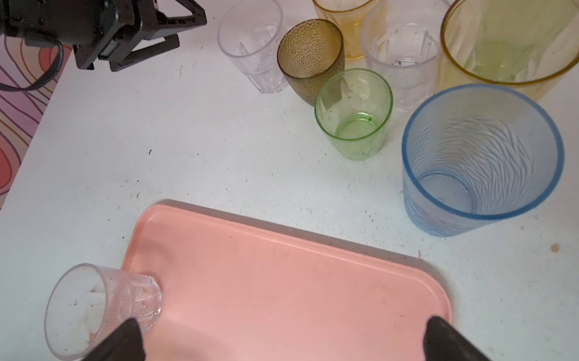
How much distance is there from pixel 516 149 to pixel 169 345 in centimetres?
38.4

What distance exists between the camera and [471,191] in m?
0.296

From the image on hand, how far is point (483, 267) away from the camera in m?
0.283

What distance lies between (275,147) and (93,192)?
1.008 feet

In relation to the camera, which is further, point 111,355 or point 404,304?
point 404,304

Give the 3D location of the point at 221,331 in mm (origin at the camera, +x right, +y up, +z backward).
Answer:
(-77, -157, -335)

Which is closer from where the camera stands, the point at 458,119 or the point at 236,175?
the point at 458,119

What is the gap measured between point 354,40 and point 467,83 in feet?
0.588

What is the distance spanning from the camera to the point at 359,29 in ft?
1.048

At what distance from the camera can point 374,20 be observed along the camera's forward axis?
0.296 m

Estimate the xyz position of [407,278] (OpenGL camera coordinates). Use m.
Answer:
(0.114, -0.089, -0.296)

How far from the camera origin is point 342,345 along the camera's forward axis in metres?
0.297

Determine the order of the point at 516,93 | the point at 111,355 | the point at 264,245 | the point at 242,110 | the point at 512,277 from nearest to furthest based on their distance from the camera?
1. the point at 111,355
2. the point at 516,93
3. the point at 512,277
4. the point at 264,245
5. the point at 242,110

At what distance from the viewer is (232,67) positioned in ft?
1.452

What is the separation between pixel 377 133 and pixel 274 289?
0.190 m

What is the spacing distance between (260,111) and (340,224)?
0.596ft

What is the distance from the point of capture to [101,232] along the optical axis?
43.0 centimetres

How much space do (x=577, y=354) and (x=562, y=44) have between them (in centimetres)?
22.5

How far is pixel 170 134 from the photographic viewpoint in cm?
44.3

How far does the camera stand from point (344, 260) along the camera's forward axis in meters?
0.318

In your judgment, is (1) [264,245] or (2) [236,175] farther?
(2) [236,175]

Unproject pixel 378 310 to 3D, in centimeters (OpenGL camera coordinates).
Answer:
(8.5, -11.8, -29.6)

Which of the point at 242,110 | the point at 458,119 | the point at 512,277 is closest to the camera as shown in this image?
the point at 458,119
